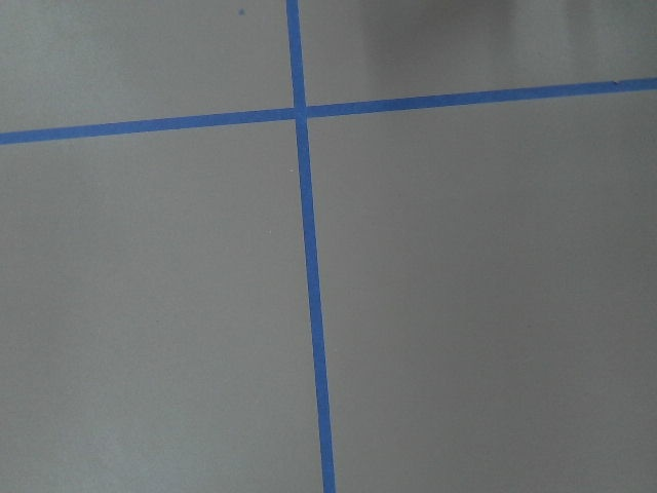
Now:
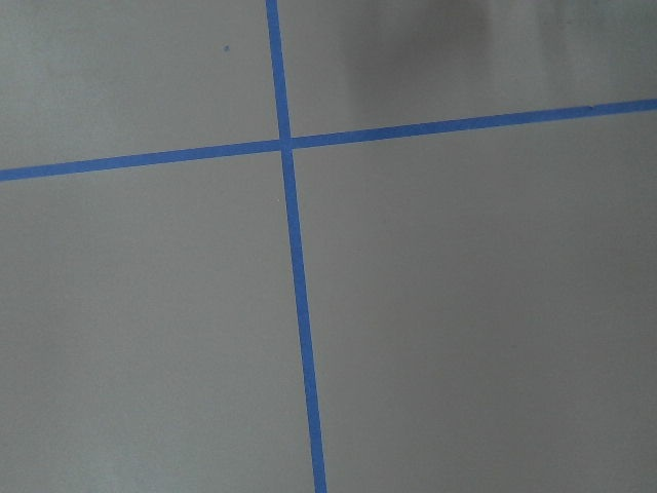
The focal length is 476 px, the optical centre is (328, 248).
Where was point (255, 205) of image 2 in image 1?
[267, 175]
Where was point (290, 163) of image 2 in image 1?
[304, 133]
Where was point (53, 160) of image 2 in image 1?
[61, 123]
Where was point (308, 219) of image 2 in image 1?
[321, 190]
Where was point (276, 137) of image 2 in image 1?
[291, 105]
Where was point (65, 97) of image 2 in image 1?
[74, 58]
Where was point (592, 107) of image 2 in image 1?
[617, 83]
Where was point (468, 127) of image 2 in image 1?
[489, 100]
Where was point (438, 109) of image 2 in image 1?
[459, 80]
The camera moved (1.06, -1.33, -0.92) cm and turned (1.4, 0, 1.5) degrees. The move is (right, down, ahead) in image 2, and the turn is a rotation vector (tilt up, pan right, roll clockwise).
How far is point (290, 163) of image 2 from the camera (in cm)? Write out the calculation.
Match in image 1: (304, 133)
Lens distortion: small
With the camera's turn undone = (304, 133) rotated by (-1.4, 0, -1.5) degrees = (301, 146)
Parallax in y = 146 - 163 = -17 px
Pixels from centre = 146 - 248 = -102 px
Depth = (focal length × move down - pixels from centre × move ahead) / parallax = (476 × (-1.33) - (-102) × (-0.92)) / (-17) = (-633.08 - 93.84) / (-17) = -726.92 / (-17) = 42.8 cm
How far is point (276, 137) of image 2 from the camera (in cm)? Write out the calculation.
Match in image 1: (291, 105)
Lens distortion: small
With the camera's turn undone = (291, 105) rotated by (-1.4, 0, -1.5) degrees = (288, 119)
Parallax in y = 119 - 137 = -18 px
Pixels from centre = 119 - 248 = -129 px
Depth = (focal length × move down - pixels from centre × move ahead) / parallax = (476 × (-1.33) - (-129) × (-0.92)) / (-18) = (-633.08 - 118.68) / (-18) = -751.76 / (-18) = 41.8 cm
